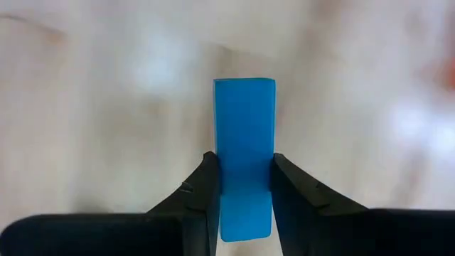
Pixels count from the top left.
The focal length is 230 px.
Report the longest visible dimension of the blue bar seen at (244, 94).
Approx. 0.072 m.
